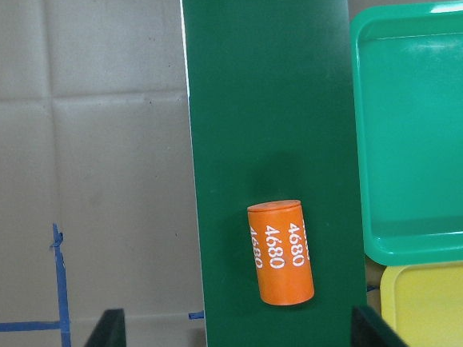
Prompt: I need the offset from my fingertips to the green tray at pixel (407, 46) along my own left/right, up/down and forward/back axes. [cm]
Response: Right: 20.2 centimetres, then up: 18.2 centimetres, then forward: 25.5 centimetres

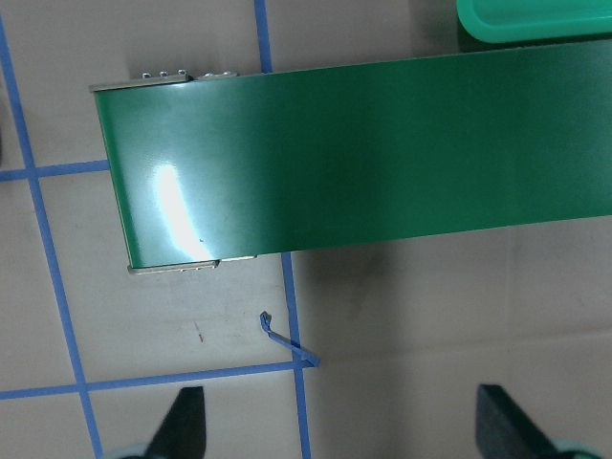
Prompt: I need the offset from my fingertips to the green tray at pixel (495, 21) along my own left/right, up/down and forward/back axes. [cm]
Response: Right: 16.6 centimetres, then up: 22.9 centimetres, then forward: 28.4 centimetres

